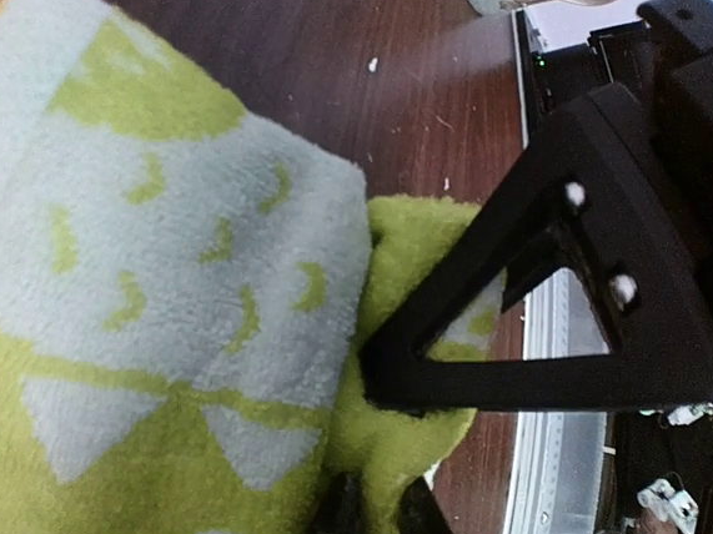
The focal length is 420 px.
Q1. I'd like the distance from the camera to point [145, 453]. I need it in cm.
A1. 6.0

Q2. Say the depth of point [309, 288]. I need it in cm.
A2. 8.5

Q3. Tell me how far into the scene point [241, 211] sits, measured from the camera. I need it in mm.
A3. 79

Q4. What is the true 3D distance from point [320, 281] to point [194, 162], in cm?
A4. 3.5

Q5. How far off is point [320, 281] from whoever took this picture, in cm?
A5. 8.7

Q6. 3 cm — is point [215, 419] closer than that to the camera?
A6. nope

